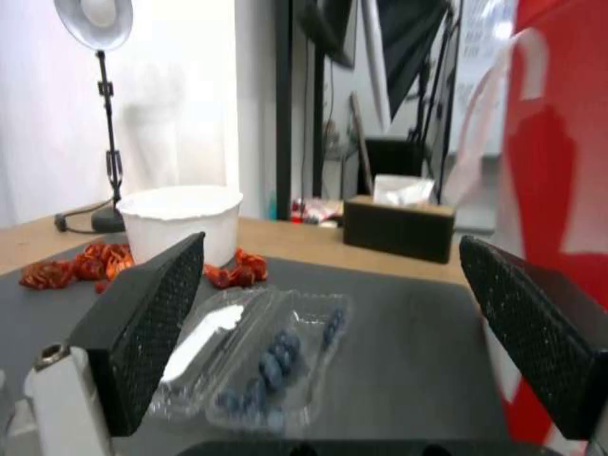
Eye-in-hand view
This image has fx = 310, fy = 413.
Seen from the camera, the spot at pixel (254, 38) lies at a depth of 0.870 m.
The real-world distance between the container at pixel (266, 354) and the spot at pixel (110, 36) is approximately 0.568 m.
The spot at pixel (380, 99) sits 1.184 m from the camera.
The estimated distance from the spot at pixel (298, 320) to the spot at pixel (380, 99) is 0.947 m.
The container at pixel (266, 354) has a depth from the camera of 0.332 m.
